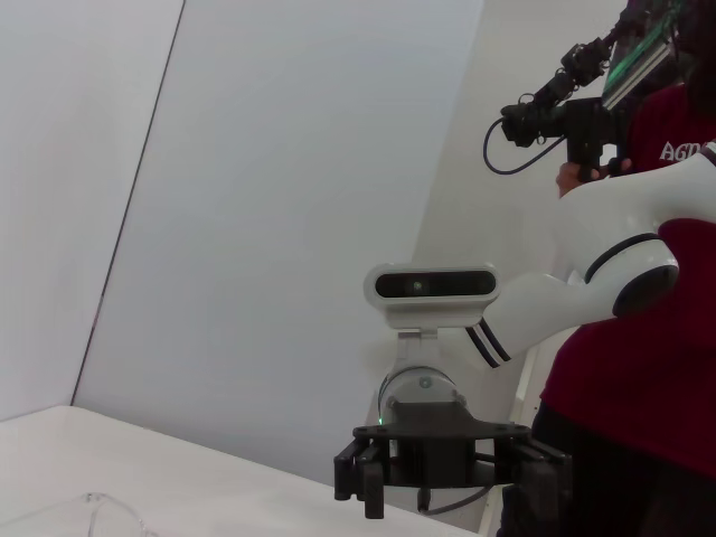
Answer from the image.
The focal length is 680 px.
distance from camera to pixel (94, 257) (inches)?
~34.8 in
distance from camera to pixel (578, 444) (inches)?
~43.4 in
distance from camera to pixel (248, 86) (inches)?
~36.4 in
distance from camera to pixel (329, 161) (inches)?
~36.6 in
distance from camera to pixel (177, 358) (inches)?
~36.2 in
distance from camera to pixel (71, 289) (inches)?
~33.4 in
